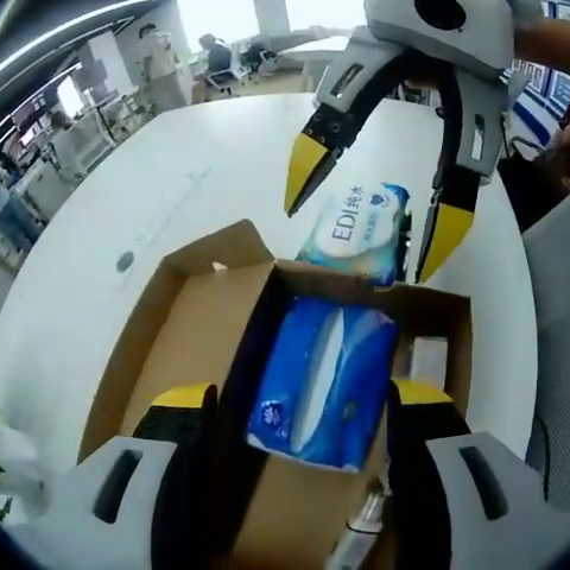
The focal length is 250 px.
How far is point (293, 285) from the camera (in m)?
0.198
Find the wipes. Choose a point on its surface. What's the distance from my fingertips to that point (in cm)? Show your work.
Where the fingertips would meet: pixel (290, 372), depth ≈ 12.4 cm
Wipes: pixel (362, 226), depth ≈ 22.8 cm
Ahead = object depth - fingertip depth = 22.8 - 12.4 = 10.4 cm
Right of the fingertips ≈ 6.5 cm
Down from the fingertips ≈ -9.7 cm
Distance = sqrt(ahead^2 + right^2 + down^2) = sqrt(10.4^2 + 6.5^2 + (-9.7)^2) = 15.6 cm
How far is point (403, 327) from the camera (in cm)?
19.7
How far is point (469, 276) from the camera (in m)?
0.255
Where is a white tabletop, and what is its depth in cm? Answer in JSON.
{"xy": [143, 178], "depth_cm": 48.0}
